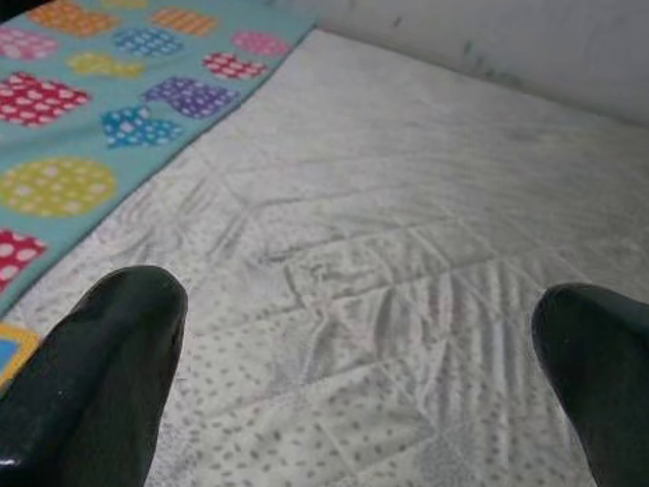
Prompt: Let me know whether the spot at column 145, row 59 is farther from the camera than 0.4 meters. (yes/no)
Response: yes

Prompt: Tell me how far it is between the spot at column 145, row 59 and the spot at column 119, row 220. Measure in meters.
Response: approx 0.498 meters

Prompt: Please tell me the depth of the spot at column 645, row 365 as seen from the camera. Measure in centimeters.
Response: 7.2 centimeters or so.

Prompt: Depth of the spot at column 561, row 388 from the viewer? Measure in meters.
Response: Its depth is about 0.094 meters.

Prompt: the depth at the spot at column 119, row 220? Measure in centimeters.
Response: The camera is 69.5 centimeters from the spot at column 119, row 220.

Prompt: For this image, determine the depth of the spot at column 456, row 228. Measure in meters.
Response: It's about 0.843 meters away.

